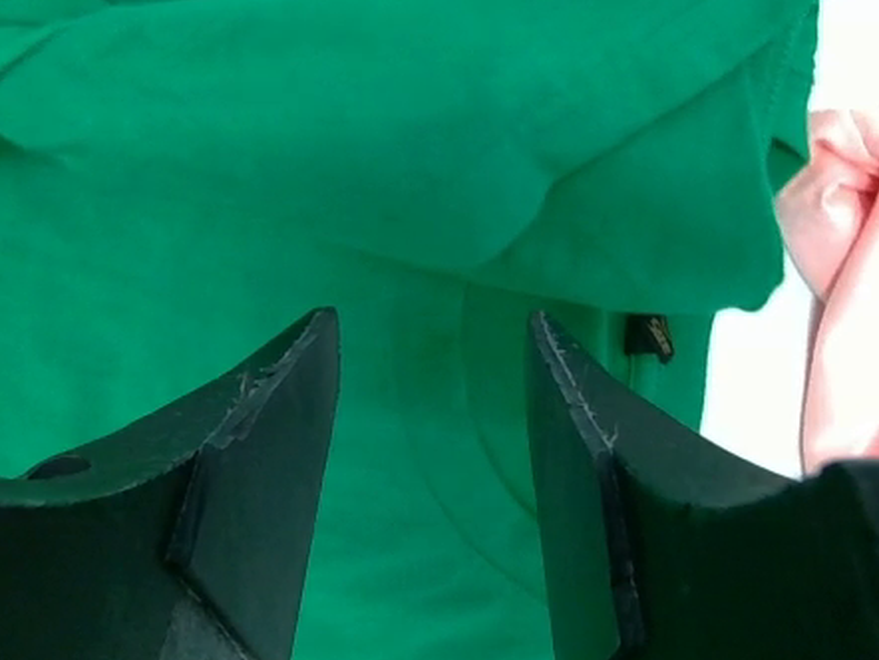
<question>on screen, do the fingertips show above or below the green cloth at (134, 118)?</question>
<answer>Below</answer>
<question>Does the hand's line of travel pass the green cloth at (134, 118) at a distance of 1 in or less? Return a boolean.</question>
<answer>False</answer>
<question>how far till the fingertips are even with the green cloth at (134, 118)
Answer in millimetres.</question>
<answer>Roughly 26 mm</answer>
